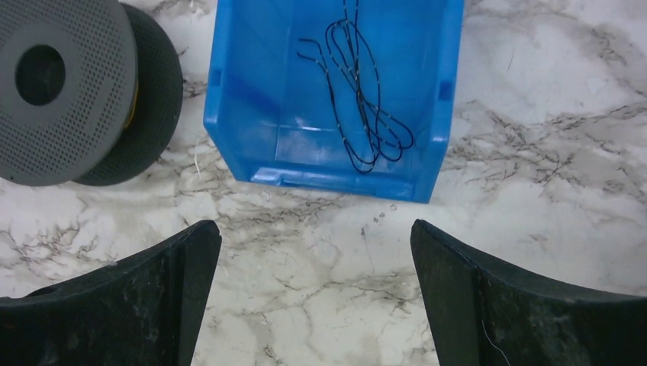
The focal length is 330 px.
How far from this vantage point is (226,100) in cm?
21.6

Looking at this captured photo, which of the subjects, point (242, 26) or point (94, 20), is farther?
point (94, 20)

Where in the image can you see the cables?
[365,107]

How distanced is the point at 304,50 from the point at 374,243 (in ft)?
0.63

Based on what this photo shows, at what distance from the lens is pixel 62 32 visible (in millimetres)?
286

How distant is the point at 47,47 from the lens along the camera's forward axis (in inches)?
11.68

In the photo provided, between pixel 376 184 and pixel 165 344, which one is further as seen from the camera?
pixel 376 184

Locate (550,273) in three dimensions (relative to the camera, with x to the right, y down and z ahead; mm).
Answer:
(190, 74, 276)

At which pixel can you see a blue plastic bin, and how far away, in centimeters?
[259, 114], 26.7 centimeters

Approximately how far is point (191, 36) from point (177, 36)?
1.6cm

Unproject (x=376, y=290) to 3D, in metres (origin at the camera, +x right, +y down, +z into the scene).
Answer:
(0.047, 0.096, 0.302)

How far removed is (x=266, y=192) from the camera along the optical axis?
12.65 inches

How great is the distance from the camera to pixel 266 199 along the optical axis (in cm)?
32.1

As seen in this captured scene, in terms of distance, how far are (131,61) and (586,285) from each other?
42.1cm

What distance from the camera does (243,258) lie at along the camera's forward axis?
326 mm

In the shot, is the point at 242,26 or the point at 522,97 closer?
the point at 242,26

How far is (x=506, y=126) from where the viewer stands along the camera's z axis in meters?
0.28

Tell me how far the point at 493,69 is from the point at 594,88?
8.1 centimetres

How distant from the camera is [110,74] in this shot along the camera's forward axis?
27.6 cm
